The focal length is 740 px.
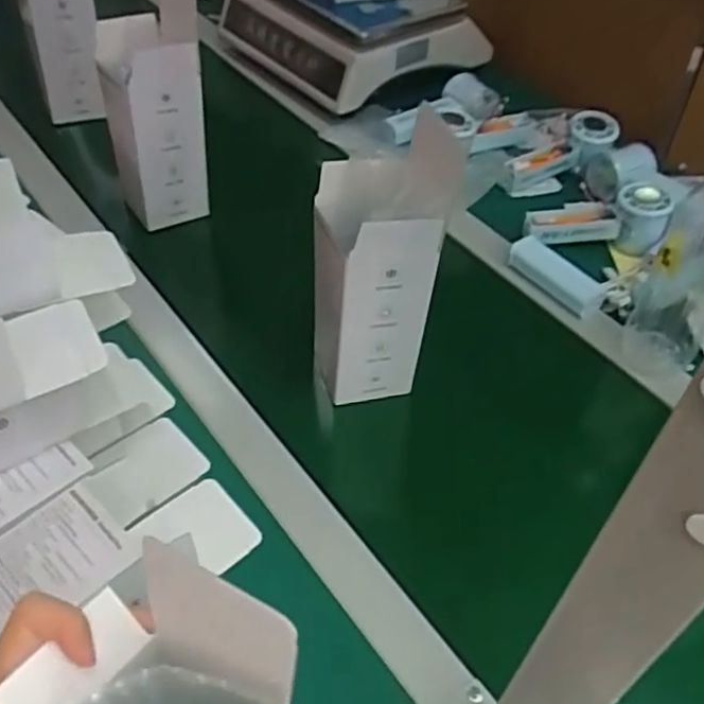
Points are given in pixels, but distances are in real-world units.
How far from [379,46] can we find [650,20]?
0.511m

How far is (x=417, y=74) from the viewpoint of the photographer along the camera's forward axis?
3.344 feet

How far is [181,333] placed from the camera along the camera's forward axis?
66.3 cm

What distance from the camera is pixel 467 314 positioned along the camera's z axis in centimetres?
78.2

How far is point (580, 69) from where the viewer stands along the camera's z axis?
120.8 centimetres

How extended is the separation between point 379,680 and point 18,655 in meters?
0.284

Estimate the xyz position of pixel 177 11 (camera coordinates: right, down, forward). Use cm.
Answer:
(-16.5, -32.3, 69.5)

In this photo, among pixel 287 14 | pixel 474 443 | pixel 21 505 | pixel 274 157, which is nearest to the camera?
pixel 21 505

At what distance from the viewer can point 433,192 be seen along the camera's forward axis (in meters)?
0.504

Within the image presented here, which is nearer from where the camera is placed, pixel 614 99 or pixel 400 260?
pixel 400 260

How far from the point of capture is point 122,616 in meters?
0.324

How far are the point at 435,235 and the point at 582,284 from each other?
28.9 centimetres

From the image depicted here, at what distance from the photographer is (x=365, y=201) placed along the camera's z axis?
1.816 ft

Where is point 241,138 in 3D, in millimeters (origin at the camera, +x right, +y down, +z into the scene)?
(-191, -369, 1269)

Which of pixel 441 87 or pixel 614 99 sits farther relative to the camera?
pixel 614 99

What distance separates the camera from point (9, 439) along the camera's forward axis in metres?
0.482

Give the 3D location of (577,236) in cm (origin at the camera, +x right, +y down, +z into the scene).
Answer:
(24.7, -12.6, 80.9)

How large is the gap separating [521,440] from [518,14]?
674 millimetres

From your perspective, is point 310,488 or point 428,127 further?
point 310,488

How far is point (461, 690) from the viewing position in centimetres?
48.1

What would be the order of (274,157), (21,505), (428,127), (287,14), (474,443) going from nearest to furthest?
(21,505) < (428,127) < (474,443) < (287,14) < (274,157)

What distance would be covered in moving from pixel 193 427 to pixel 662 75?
41.14 inches

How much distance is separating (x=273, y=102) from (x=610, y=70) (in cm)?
56.5
